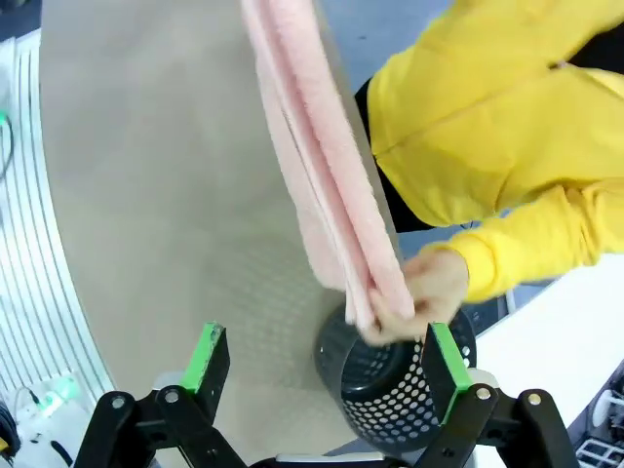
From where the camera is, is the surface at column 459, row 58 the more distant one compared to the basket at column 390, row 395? nope
